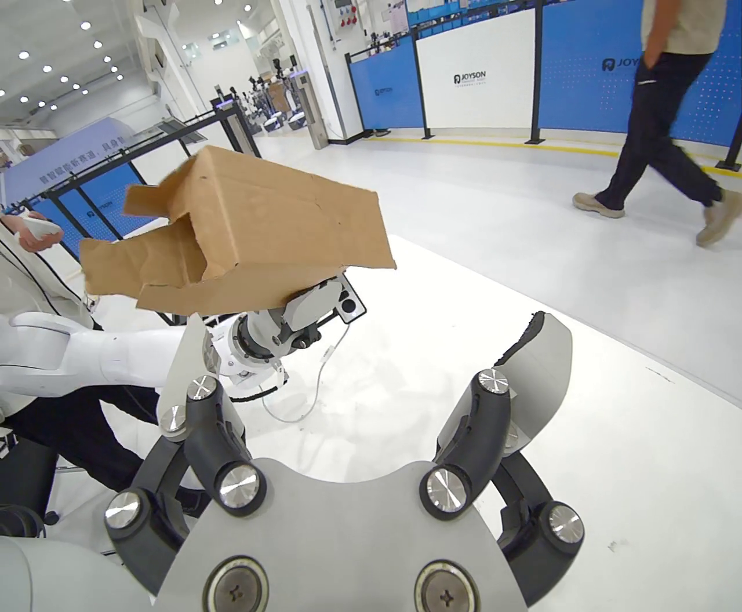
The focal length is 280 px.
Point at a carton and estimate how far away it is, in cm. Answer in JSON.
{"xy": [261, 227], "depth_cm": 16.6}
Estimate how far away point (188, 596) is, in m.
0.043
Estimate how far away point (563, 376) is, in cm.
7.7
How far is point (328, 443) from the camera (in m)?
0.407
